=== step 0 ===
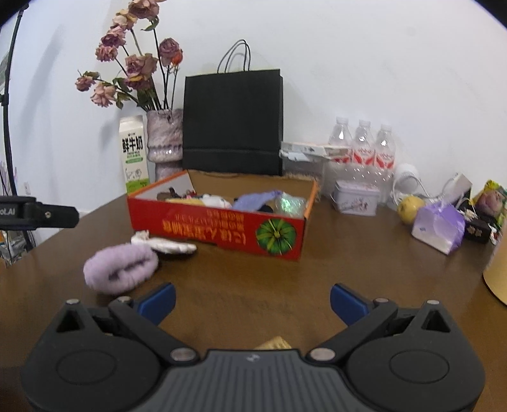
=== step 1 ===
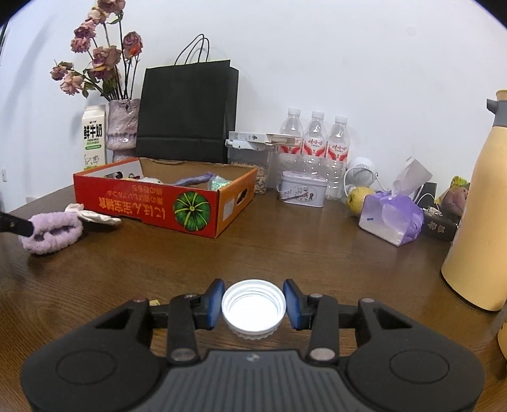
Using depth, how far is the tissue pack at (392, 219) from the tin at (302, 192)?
Approx. 0.210 m.

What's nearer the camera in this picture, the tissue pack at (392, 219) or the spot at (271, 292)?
The spot at (271, 292).

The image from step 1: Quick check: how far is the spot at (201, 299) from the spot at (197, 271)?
Approx. 0.159 m.

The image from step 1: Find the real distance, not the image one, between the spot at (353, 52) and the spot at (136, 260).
Approx. 0.702 m.

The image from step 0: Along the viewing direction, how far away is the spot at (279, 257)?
Approx. 0.346 m.

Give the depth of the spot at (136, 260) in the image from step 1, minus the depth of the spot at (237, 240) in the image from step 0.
-0.102 m.

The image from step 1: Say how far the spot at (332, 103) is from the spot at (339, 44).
Approx. 0.184 m.

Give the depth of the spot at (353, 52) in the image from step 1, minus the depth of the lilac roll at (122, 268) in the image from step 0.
0.263 m.

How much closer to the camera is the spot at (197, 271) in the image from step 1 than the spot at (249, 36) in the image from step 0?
0.306 m.

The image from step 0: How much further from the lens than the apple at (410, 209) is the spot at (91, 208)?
Approx. 0.469 m.

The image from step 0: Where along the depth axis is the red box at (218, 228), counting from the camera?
Approx. 0.360 m.

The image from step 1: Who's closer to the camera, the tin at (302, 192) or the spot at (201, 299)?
The spot at (201, 299).

